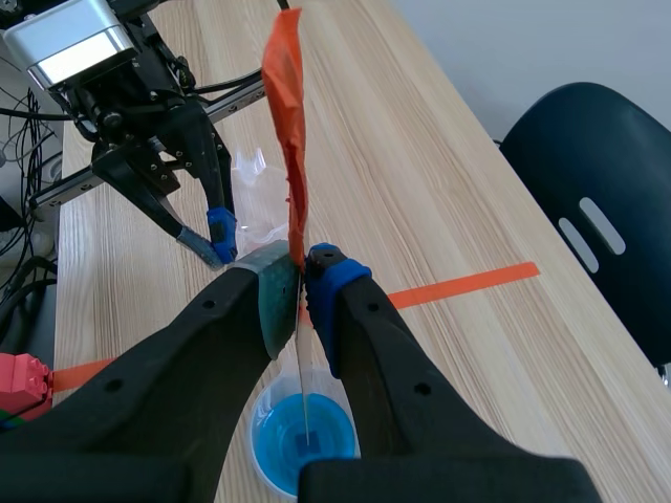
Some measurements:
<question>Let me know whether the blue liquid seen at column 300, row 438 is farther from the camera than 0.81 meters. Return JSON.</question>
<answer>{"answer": false}</answer>
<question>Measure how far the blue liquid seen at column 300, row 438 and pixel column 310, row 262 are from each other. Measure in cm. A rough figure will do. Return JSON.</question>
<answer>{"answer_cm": 29}</answer>
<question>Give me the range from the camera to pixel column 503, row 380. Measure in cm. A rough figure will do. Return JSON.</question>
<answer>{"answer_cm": 43}</answer>
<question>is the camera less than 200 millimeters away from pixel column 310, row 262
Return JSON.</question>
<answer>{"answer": true}</answer>
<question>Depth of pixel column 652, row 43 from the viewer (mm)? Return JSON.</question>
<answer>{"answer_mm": 835}</answer>
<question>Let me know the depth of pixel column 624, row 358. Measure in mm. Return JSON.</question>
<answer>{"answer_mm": 460}</answer>
